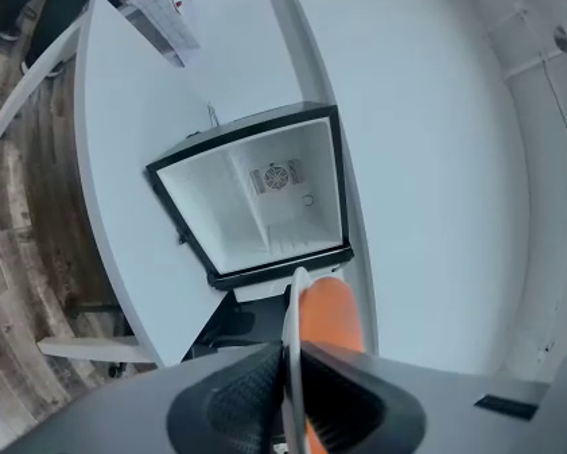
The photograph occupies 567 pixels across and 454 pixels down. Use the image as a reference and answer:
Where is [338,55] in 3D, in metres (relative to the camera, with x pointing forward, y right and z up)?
(1.028, 0.330, 1.053)

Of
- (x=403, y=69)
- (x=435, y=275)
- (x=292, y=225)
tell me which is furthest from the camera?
(x=435, y=275)

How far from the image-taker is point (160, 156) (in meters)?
0.443

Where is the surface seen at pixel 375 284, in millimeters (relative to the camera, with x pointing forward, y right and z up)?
(1230, 601, -376)

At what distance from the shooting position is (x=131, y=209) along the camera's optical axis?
1.282 feet

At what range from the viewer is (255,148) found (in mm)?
624

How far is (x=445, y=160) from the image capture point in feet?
3.540

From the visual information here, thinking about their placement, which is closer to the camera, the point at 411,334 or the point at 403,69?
the point at 403,69

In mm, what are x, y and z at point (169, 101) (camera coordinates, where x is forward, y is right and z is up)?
(624, -412, 458)

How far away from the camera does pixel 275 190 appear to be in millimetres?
712

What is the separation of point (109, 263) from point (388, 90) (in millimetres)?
1508

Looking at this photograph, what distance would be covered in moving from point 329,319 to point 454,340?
207.6cm

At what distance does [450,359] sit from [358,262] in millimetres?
1451

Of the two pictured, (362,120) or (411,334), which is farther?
(411,334)

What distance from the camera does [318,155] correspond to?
1.755ft

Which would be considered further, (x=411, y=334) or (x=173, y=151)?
(x=411, y=334)

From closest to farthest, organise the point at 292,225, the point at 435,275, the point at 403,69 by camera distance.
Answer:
the point at 292,225, the point at 403,69, the point at 435,275

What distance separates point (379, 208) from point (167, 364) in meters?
1.220

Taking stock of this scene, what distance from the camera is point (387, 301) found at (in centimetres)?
124.7

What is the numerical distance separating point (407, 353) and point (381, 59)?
215.2 centimetres

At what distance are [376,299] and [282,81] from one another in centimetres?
153.4

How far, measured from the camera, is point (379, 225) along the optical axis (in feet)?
3.822

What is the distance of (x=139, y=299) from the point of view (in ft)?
1.147
